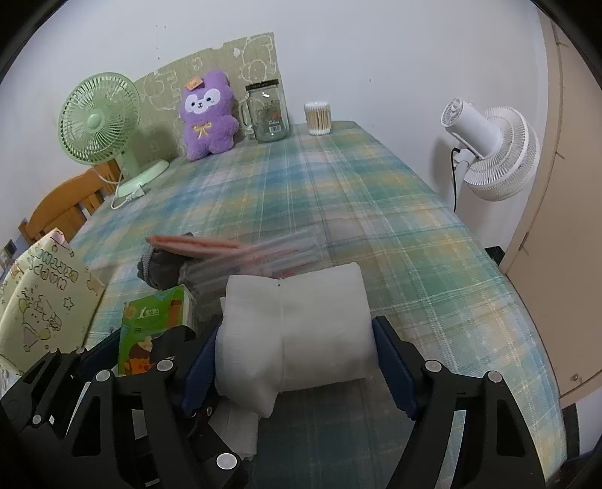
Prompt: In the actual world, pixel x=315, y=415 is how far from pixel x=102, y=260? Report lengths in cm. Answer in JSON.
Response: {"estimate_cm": 34.1}

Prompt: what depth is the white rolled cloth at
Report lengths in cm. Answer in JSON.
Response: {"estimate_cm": 10.4}

